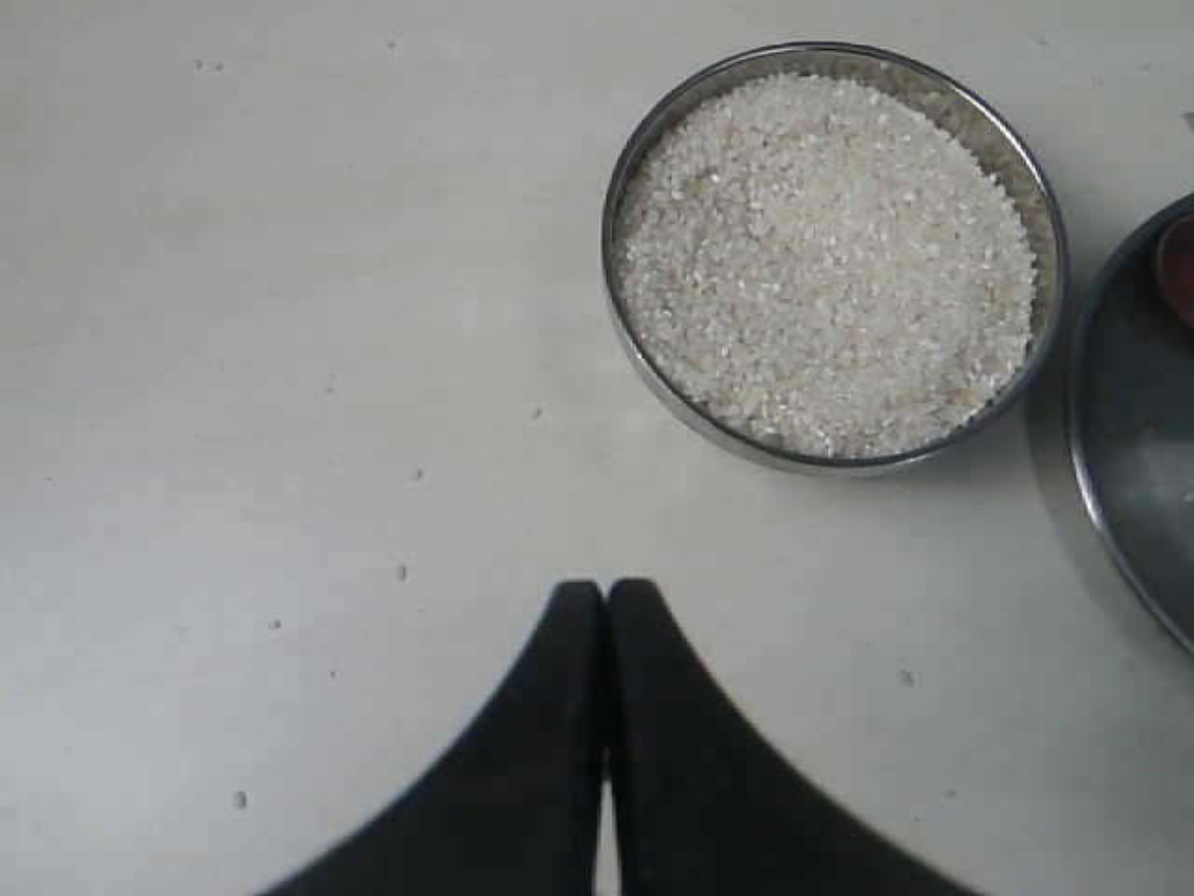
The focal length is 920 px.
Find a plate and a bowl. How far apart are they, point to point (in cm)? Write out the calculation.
Plate: at (1138, 469), depth ≈ 31.5 cm
Bowl: at (644, 168), depth ≈ 29.3 cm
Offset across the image ≈ 19.5 cm
Depth offset = 31.5 - 29.3 = 2.2 cm
Straight-line distance = √(offset across the image² + depth offset²) = √(19.5² + 2.2²) = 19.6 cm
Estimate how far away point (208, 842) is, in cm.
28.4
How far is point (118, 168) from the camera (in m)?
0.353
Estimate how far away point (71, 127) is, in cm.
35.8
